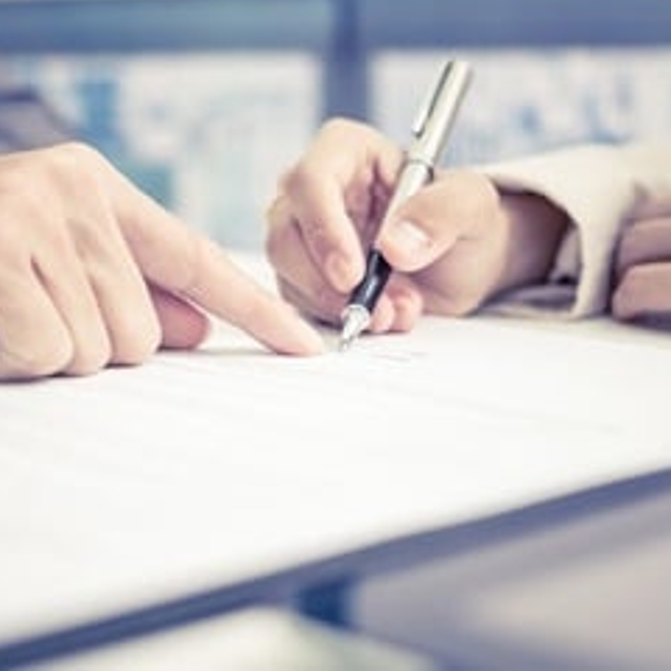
Prompt: Which is nearest the camera out of the point at 15,359 and the pen clip at 440,113?
Response: the point at 15,359

Prompt: Could you tell me how far apart the pen clip at 440,113 and the point at 532,250 really are?
Response: 7.7 cm

Prompt: Between the silver pen at 409,185 and the point at 93,205, what's closest to the camera?
Response: the point at 93,205

Prompt: Can you tell how far the point at 331,233 is from the camera?
Response: 84.2 cm

Prompt: How much distance separates the camera from the point at 532,250?
Response: 92.6 cm

Prompt: Q: distance between the point at 93,205 and the silver pen at 409,185?
Response: 17.7 cm

